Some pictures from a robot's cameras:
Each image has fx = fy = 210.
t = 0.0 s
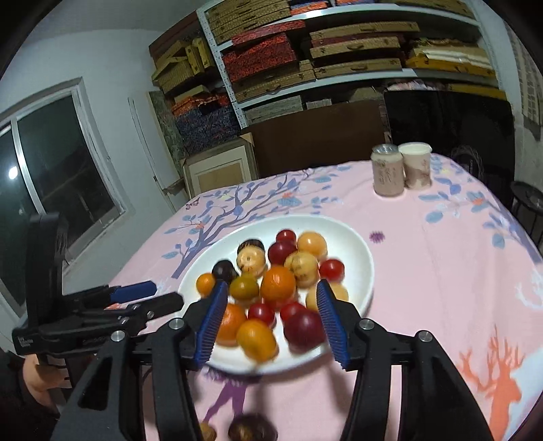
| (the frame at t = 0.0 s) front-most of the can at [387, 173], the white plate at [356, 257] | white plate |
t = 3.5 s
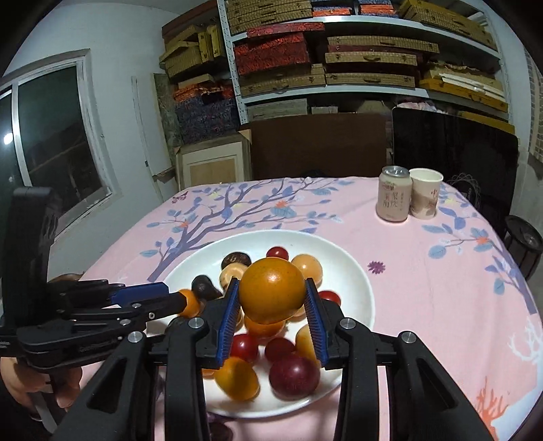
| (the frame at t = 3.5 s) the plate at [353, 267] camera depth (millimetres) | 231 |
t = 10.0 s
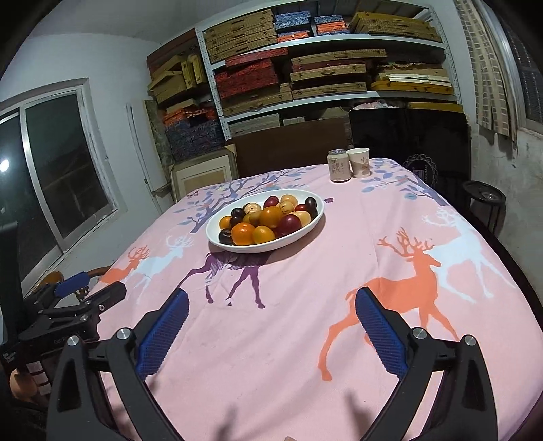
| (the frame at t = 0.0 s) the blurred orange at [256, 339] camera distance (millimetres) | 168 |
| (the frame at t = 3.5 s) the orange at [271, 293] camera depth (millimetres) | 102 |
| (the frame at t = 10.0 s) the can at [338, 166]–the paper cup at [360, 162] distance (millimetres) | 69 |
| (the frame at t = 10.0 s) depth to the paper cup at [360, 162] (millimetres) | 556 |
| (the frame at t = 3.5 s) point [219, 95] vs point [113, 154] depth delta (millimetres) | 366 |
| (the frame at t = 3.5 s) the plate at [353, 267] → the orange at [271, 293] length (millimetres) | 161 |
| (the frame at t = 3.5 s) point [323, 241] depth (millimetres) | 278 |
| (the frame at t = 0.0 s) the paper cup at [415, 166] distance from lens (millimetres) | 315 |
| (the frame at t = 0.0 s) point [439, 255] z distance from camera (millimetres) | 209 |
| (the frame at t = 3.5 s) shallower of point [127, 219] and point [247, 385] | point [247, 385] |
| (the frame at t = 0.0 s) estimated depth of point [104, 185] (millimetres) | 1070 |
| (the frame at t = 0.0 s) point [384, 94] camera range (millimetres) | 814 |
